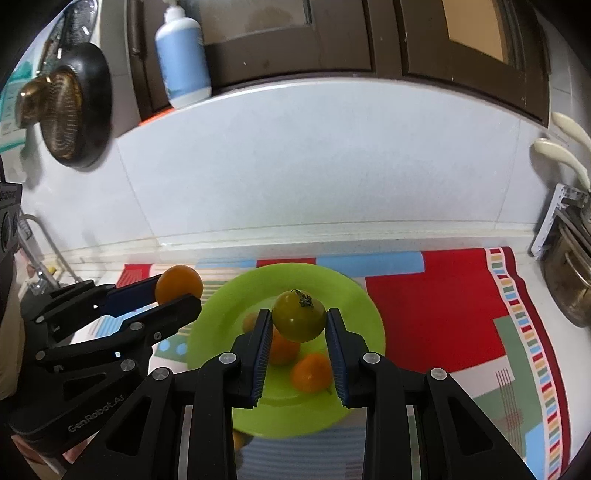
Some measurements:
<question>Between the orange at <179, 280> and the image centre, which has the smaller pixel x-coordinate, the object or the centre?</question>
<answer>the object</answer>
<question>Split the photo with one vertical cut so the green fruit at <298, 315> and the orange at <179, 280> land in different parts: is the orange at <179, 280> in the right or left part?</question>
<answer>left</answer>
